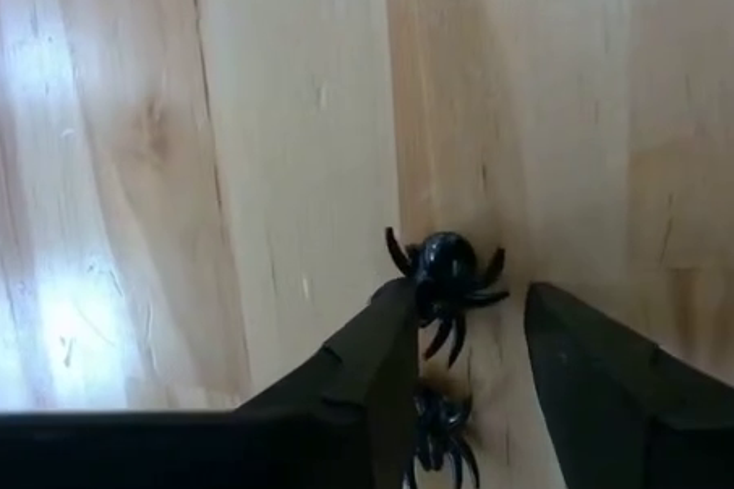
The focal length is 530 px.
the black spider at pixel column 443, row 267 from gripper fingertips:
11 millimeters.
